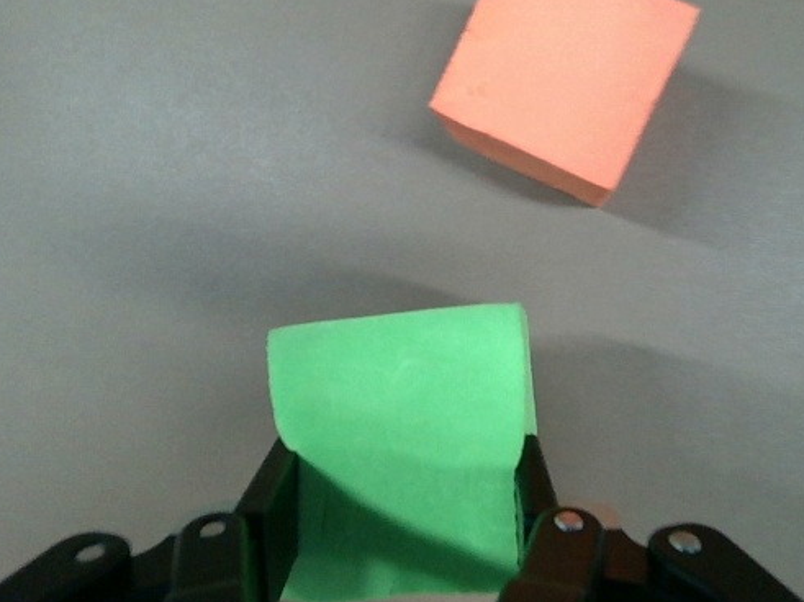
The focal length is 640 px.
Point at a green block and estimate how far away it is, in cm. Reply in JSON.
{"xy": [403, 411], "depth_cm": 13.8}
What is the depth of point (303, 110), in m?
0.267
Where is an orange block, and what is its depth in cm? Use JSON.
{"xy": [567, 53], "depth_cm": 18.7}
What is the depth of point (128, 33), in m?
0.285
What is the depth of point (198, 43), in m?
0.278
